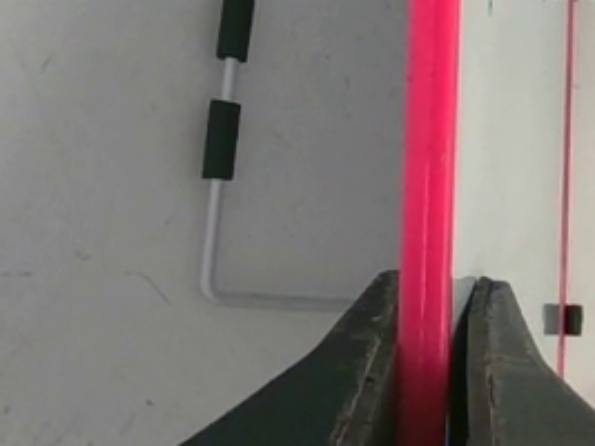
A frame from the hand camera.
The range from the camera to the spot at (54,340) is 31.1 centimeters.
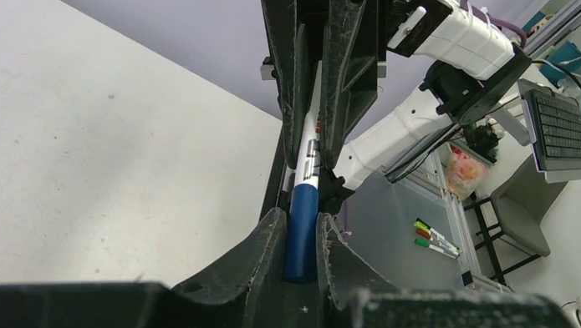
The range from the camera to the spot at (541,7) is 69.5 centimeters.
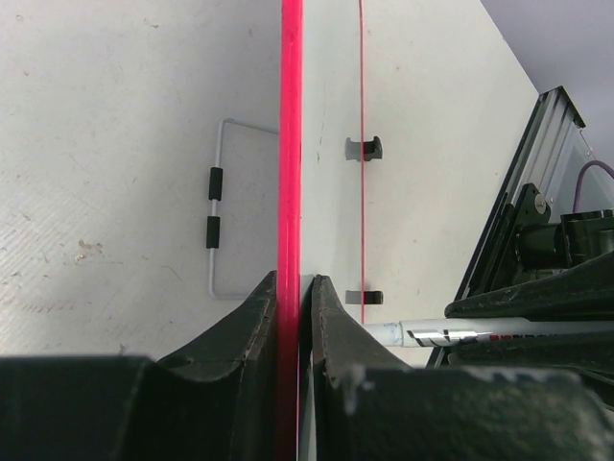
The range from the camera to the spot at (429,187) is 49.7 centimeters.
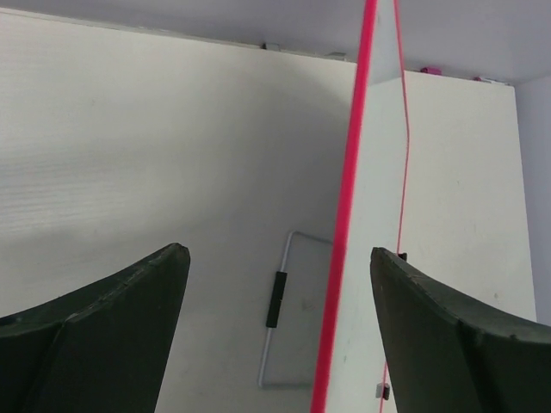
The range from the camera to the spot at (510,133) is 71.1 centimeters.
